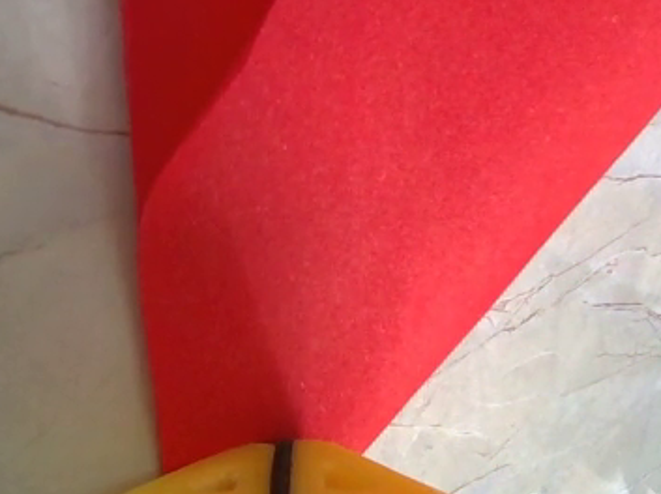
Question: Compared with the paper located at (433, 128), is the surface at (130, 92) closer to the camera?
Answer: yes

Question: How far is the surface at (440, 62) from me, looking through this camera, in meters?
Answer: 0.075

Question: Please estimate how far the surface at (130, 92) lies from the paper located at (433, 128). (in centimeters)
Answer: 3.4

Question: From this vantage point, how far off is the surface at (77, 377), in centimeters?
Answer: 6.9

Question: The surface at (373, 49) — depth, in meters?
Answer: 0.070

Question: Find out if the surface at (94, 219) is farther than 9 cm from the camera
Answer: no

